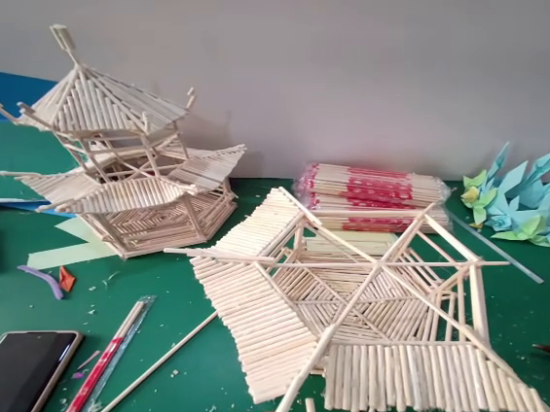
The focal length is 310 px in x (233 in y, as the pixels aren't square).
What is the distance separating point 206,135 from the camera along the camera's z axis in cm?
50.1

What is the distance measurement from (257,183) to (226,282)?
379mm

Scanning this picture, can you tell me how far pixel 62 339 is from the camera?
0.307 meters

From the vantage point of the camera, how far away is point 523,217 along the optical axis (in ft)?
1.350

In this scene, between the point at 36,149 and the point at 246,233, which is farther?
the point at 36,149

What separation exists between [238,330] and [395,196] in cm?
34.7

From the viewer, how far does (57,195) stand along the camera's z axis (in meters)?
0.373

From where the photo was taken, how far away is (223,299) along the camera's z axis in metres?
0.226

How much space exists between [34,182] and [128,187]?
11.0cm

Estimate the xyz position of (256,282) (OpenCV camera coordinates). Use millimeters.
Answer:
(-14, 80, 234)

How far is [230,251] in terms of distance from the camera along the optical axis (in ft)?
0.904

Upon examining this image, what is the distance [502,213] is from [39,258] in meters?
0.656

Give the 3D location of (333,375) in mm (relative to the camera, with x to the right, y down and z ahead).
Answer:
(36, 139, 170)

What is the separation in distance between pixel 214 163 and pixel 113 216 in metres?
0.203

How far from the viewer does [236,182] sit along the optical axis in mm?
597

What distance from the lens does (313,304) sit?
0.333 m

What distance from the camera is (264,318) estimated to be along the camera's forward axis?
206mm

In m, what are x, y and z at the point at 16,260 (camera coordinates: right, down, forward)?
(-0.334, 0.097, 0.424)

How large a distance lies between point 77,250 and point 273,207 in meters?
0.296
